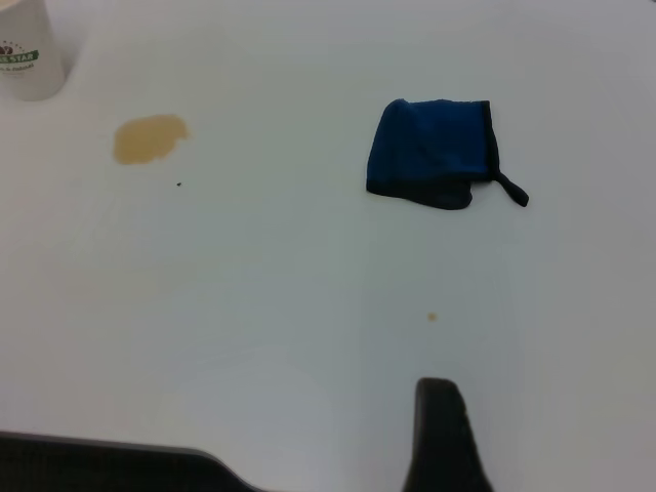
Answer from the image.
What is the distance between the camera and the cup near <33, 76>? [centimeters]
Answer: Estimated at 62.2 cm.
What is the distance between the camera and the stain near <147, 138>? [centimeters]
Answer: Estimated at 62.3 cm.
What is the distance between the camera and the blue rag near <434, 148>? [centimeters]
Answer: Estimated at 60.3 cm.
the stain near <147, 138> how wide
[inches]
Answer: Approximately 2.8 in.
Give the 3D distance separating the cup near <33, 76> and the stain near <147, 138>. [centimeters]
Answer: Estimated: 12.7 cm.
